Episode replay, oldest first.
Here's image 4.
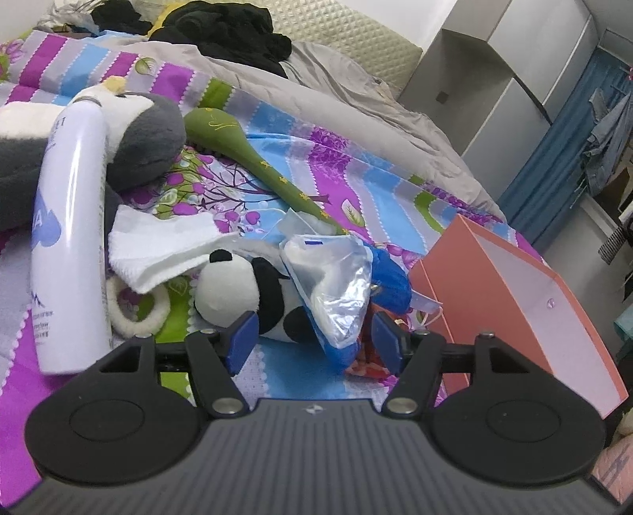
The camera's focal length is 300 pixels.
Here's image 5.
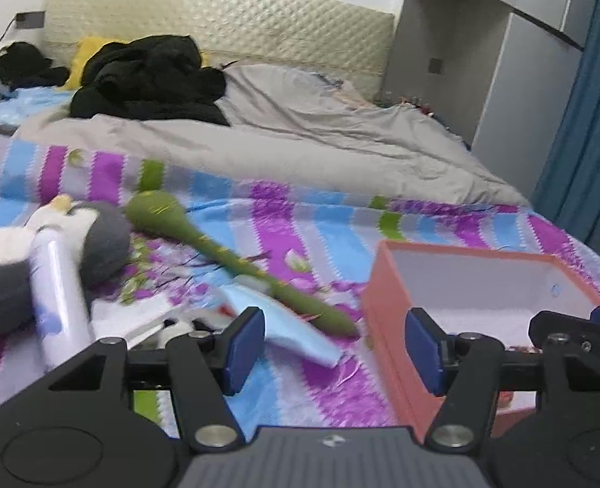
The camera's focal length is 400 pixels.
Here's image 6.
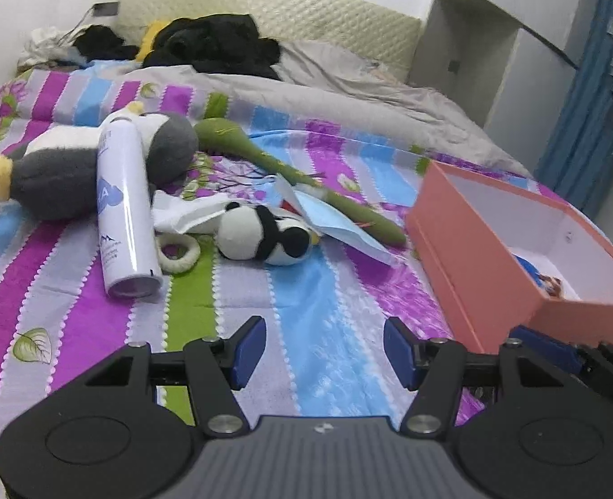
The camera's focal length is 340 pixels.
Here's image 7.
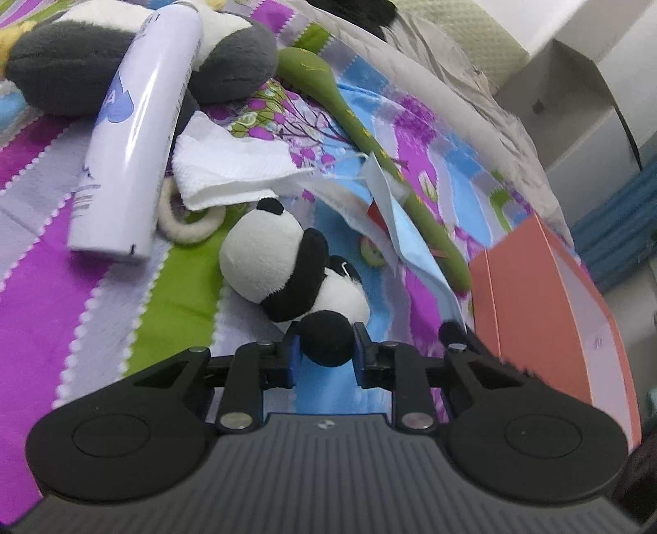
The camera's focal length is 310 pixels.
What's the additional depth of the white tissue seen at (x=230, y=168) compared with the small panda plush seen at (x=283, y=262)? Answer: 82 millimetres.
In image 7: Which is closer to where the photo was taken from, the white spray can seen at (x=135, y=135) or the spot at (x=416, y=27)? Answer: The white spray can seen at (x=135, y=135).
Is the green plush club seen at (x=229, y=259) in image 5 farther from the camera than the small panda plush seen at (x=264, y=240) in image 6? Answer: Yes.
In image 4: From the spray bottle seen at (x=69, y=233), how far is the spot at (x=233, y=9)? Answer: 940 millimetres.
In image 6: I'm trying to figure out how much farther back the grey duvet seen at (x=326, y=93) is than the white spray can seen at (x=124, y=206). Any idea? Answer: 470 millimetres.
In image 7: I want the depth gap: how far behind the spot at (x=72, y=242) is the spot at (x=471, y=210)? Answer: 352 millimetres.
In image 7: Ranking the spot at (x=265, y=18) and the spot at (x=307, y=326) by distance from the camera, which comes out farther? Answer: The spot at (x=265, y=18).
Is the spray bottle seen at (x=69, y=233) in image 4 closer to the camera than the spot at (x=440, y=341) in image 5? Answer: No.
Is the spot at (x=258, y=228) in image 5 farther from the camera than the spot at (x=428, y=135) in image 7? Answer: Yes.
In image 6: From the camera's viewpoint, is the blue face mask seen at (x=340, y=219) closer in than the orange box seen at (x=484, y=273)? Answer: No.
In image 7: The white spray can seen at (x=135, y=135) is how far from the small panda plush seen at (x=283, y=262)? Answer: 122 millimetres.
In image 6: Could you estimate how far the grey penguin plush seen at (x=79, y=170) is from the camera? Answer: 313 millimetres.
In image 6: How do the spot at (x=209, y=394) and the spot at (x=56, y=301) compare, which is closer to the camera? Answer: The spot at (x=209, y=394).
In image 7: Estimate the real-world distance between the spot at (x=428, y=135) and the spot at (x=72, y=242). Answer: 544 millimetres.
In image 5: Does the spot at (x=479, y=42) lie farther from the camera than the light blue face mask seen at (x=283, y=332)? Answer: Yes.
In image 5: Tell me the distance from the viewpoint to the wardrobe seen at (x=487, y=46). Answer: 1812 millimetres.
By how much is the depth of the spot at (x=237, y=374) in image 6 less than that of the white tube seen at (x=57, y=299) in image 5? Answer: 277 millimetres.
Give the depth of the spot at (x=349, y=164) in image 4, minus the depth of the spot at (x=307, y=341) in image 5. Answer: 77 millimetres.
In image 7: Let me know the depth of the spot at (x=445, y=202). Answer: 444 millimetres.
